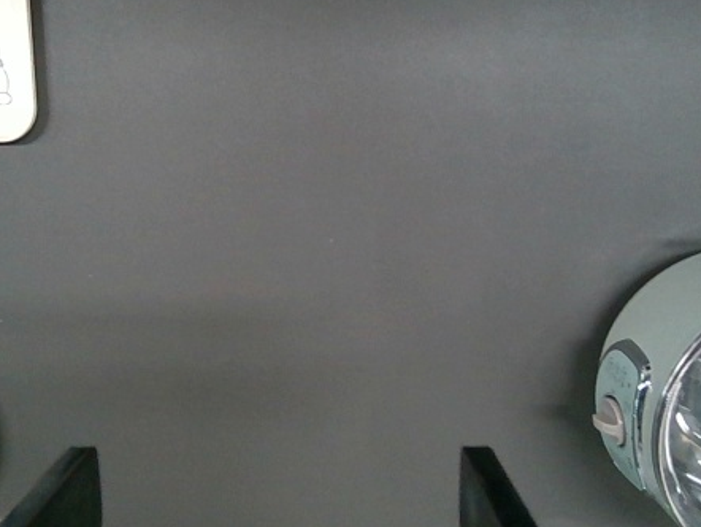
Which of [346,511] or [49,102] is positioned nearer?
[49,102]

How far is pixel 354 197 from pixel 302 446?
0.256 m

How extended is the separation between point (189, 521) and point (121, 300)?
0.247 meters

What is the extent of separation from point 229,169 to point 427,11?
226 millimetres

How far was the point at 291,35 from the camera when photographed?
544mm

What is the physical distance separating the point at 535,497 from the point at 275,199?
1.270ft

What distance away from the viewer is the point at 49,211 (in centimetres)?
58.4

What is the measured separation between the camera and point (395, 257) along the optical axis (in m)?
0.579

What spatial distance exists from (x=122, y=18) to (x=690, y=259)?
0.545m

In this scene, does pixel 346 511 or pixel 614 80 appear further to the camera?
pixel 346 511

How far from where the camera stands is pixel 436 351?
595 mm

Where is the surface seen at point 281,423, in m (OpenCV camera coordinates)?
(-0.070, 0.160, 0.615)

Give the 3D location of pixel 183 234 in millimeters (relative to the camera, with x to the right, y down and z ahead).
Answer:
(-162, -28, 583)

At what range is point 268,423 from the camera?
2.021 ft

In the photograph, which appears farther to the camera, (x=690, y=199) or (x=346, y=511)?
(x=346, y=511)

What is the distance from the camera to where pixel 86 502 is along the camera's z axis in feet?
0.467

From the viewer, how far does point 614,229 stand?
566 mm

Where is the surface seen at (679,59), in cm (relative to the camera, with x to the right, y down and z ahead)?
(27.9, -17.4, 53.5)

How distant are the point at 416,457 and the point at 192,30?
1.510ft

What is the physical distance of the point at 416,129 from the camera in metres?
0.555

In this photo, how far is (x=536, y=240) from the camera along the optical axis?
0.570 m
